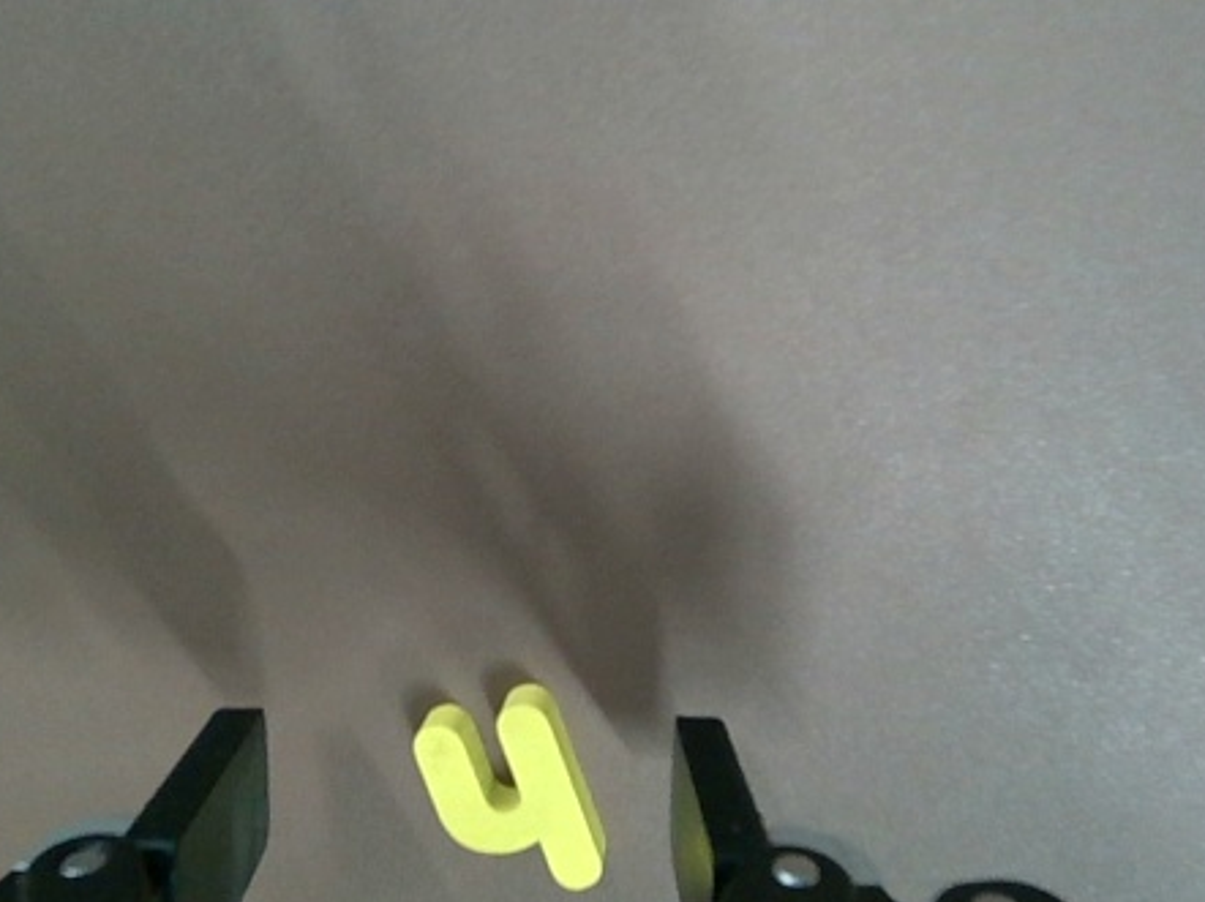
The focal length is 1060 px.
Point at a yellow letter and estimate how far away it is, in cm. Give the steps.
Location: (492, 818)
Edges: (442, 823), (580, 771)
Apparent size = √((580 - 442)² + (823 - 771)²) = 147 px
Actual size ≈ 2.4 cm
Depth = focal length · actual size / apparent size = 1060 · 2.4 / 147 = 17.3 cm
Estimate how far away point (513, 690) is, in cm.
17.1
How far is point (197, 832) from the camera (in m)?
0.126
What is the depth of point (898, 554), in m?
0.159
